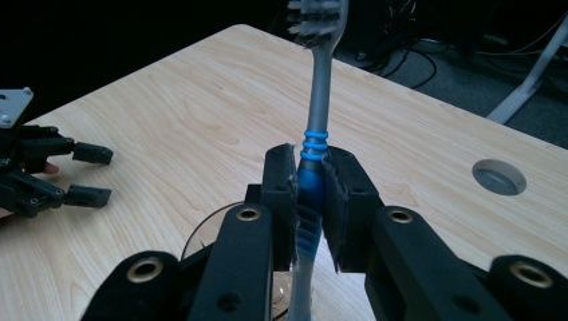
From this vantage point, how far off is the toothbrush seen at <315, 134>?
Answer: 9.8 centimetres
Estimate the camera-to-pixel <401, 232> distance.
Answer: 6.7 centimetres
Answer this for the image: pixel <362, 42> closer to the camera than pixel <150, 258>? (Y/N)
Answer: N
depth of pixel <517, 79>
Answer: 146.3 centimetres
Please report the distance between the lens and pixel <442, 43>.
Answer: 174.1 centimetres
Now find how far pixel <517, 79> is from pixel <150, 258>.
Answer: 190.4 centimetres
